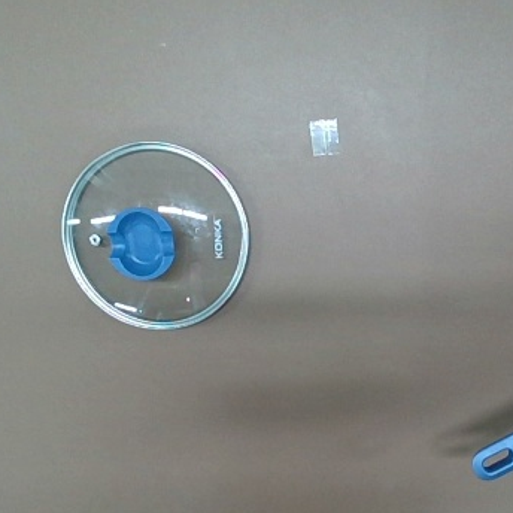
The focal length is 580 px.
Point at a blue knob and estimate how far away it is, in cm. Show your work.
Pixel: (140, 234)
Edge pixels: (138, 207), (145, 280)
Span in pixels = sqrt((145 - 138)**2 + (280 - 207)**2) = 73 px
Physical span ~ 6.1 cm
Depth = focal length * physical span / span in pixels = 580 * 6.1 / 73 = 48.5 cm
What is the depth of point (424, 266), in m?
0.54
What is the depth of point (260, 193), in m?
0.53
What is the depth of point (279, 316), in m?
0.56
